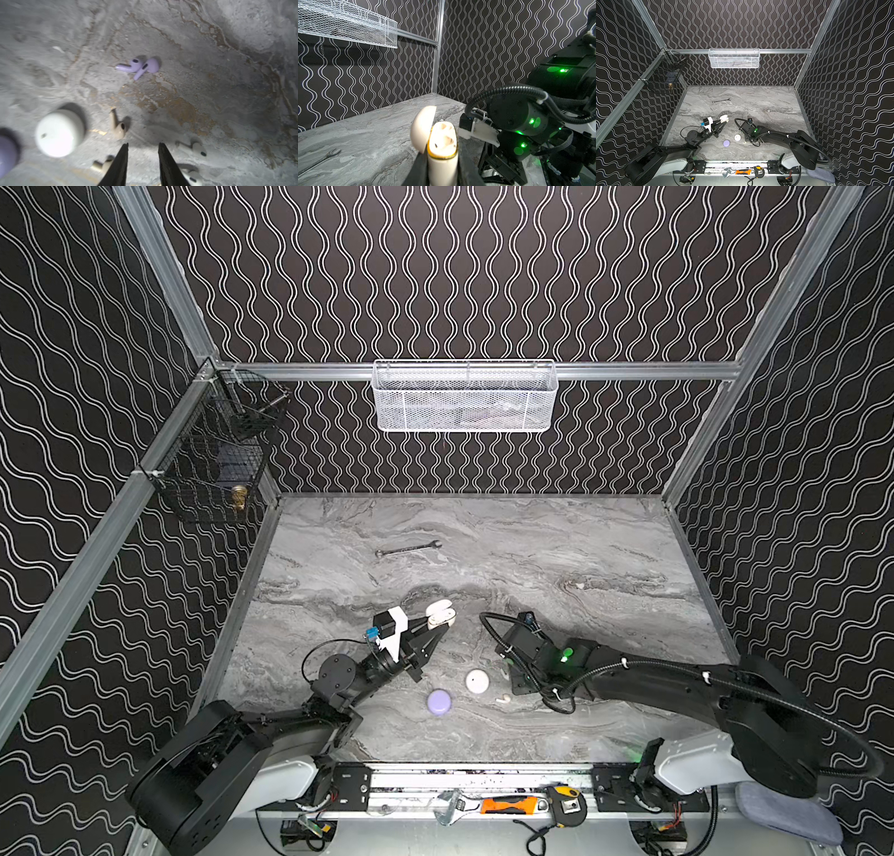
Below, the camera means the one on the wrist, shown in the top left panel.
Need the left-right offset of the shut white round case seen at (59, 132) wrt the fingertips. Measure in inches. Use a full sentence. To line the gripper up with the shut white round case seen at (59, 132), it needs to move 3.5 in left.
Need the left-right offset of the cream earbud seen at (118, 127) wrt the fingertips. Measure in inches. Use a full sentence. To line the gripper up with the cream earbud seen at (118, 127), it needs to move 1.2 in left.
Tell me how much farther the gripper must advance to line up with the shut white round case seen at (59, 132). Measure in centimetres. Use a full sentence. The fingertips would draw even with the shut white round case seen at (59, 132) after a forward move of 1.9 cm.
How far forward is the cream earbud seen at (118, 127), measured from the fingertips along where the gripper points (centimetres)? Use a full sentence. For the fingertips to be even with the cream earbud seen at (118, 127), the arm must advance 3.5 cm.
